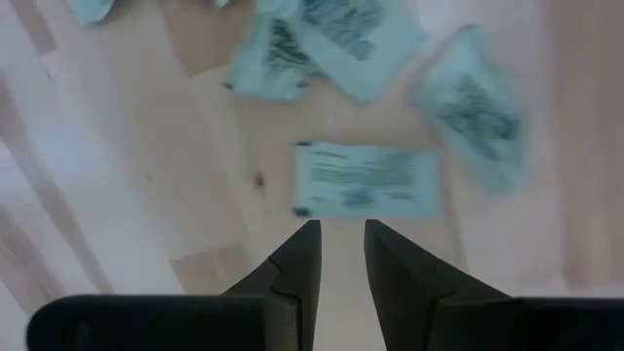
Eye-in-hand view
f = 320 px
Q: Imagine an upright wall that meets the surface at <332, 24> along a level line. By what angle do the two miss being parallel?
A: Approx. 84 degrees
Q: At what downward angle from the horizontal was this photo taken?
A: Approx. 73 degrees
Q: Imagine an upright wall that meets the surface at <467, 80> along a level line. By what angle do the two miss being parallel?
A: Approx. 81 degrees
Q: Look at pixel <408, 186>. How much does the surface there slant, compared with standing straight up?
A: Approx. 86 degrees
